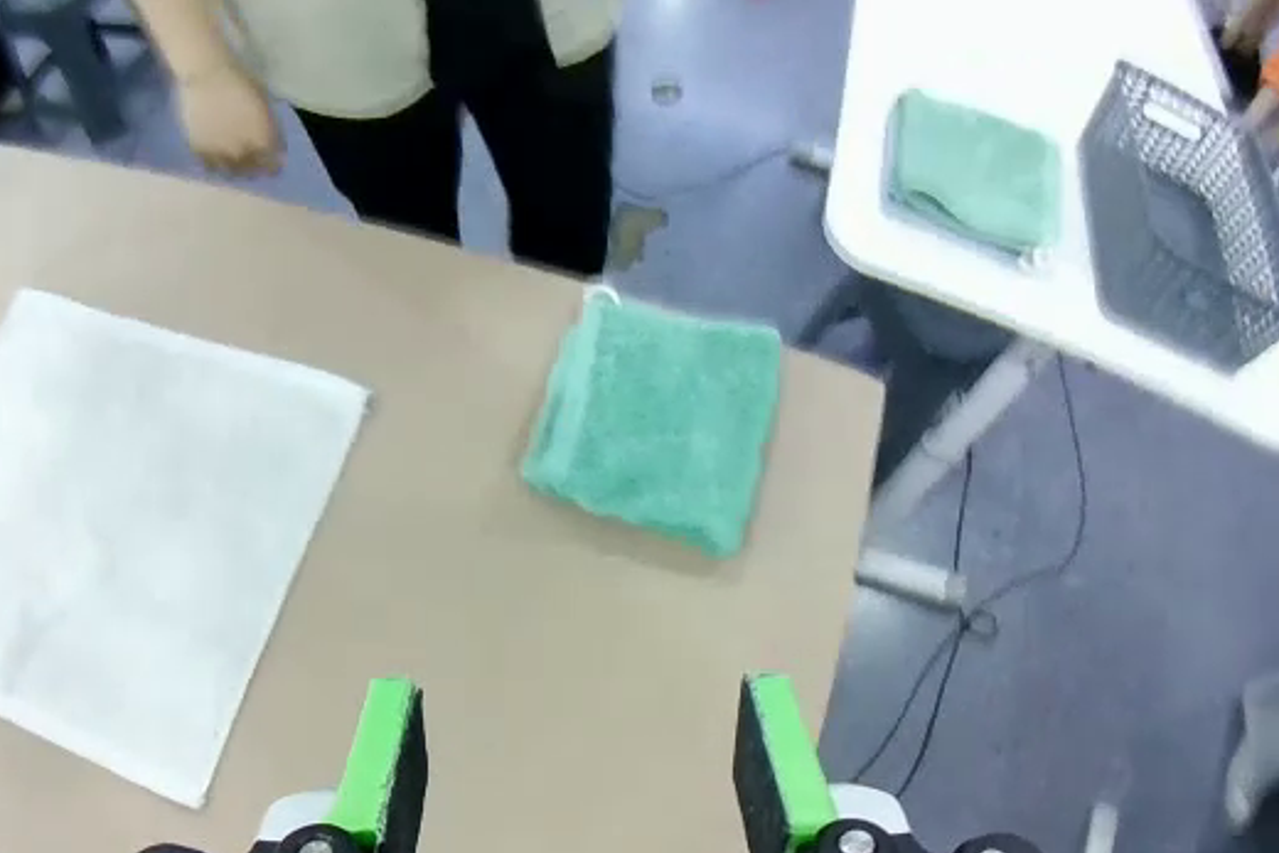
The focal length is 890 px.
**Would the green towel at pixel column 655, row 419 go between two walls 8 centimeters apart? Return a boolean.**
false

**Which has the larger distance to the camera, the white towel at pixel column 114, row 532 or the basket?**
the basket

